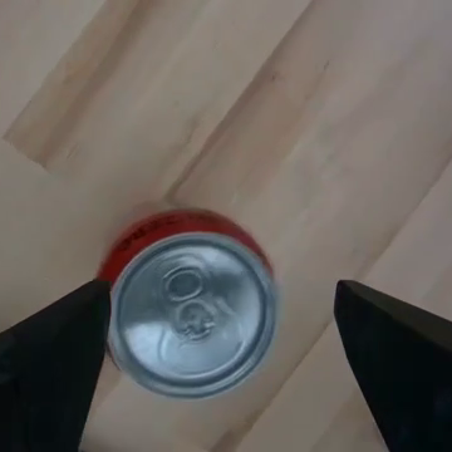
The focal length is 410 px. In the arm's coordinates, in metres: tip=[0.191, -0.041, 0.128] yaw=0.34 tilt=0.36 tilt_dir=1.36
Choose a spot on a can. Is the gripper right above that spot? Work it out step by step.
Can: at (185, 269)
Where the gripper would land: (216, 288)
Gap right in the image ≈ -0.009 m
Gap up in the image ≈ 0.006 m
Image right, in the arm's axes = (cos(yaw), sin(yaw)) = (cos(0.34), sin(0.34)) = (0.943, 0.333)
Image up, in the arm's axes = (-sin(yaw), cos(yaw)) = (-0.333, 0.943)
Move = gap right × image right + gap up × image up = -0.009 × (0.943, 0.333) + 0.006 × (-0.333, 0.943) = (-0.010, 0.003) m
New position = tip + move = (0.191, -0.041) + (-0.010, 0.003) = (0.181, -0.038) m
Length of the move = √((-0.010)² + 0.003²) = 0.010 m
Lined up (within 0.02 m)? 0.010 < 0.02, so yes
